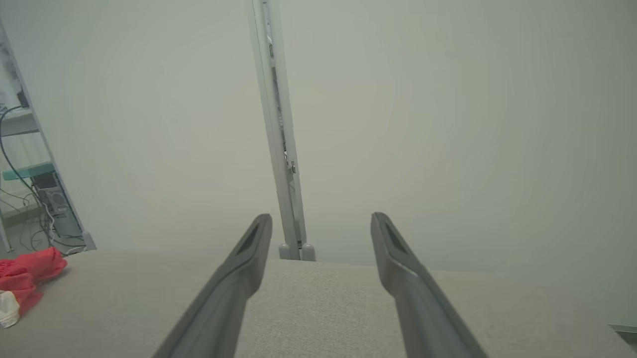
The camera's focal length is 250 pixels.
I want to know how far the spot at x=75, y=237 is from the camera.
55.5 inches
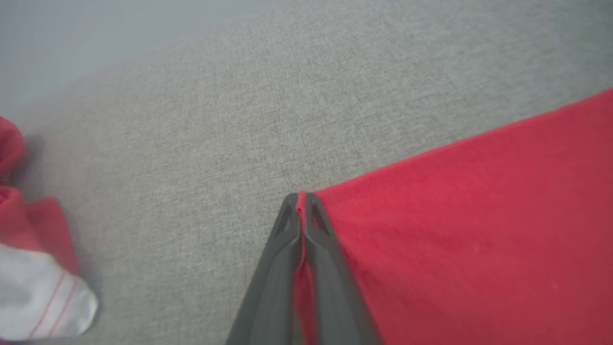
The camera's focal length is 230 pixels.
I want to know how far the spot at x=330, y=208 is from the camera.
3.6 inches
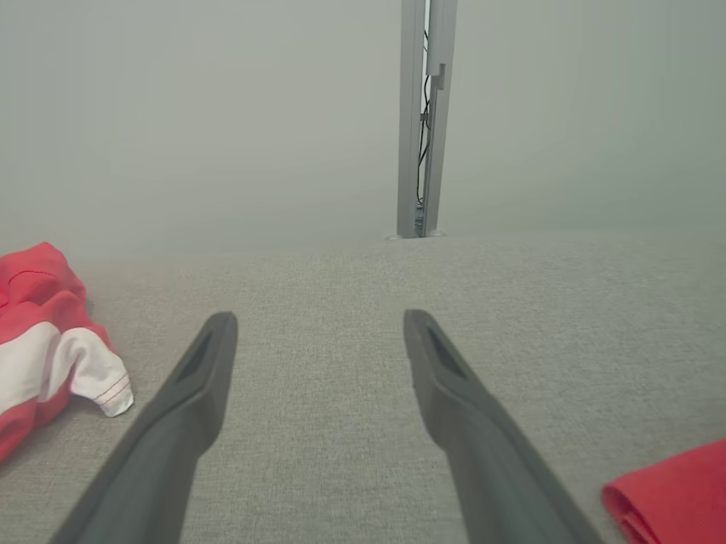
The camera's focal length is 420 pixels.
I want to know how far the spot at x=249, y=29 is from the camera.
22.1 inches
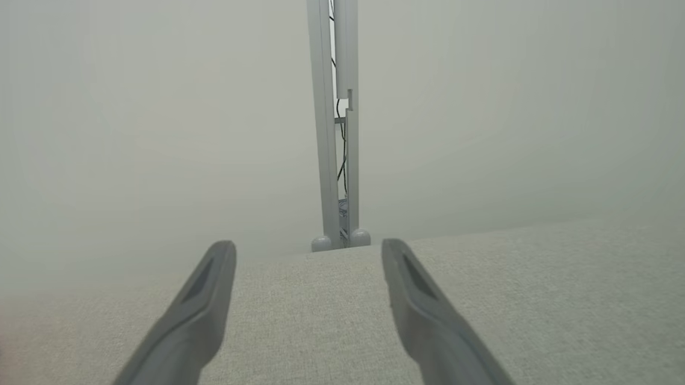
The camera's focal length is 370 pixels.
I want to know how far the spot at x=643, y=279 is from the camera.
12.5 inches
